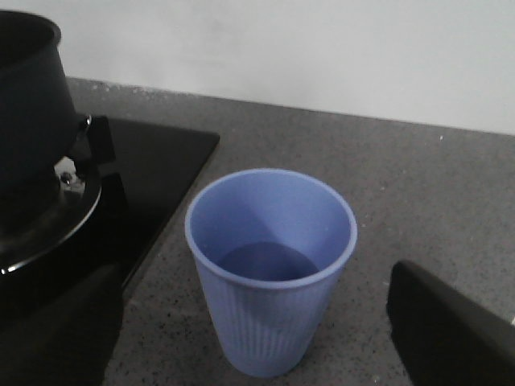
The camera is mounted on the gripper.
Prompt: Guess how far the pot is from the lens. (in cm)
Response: Approximately 25.0 centimeters

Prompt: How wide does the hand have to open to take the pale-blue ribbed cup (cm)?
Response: Approximately 7.6 centimeters

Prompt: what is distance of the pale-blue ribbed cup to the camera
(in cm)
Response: Approximately 24.8 centimeters

